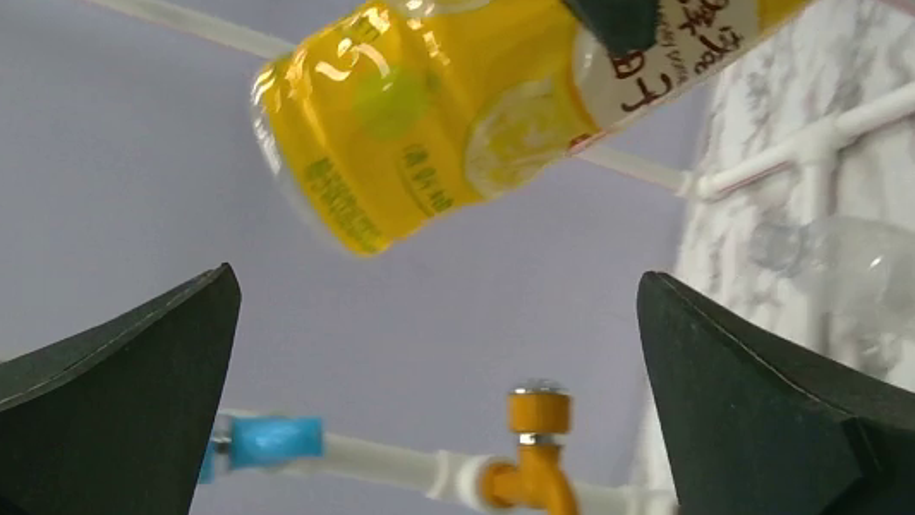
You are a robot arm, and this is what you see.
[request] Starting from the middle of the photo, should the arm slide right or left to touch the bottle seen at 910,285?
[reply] Right.
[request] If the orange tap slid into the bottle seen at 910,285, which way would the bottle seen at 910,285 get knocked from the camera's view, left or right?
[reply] Right.
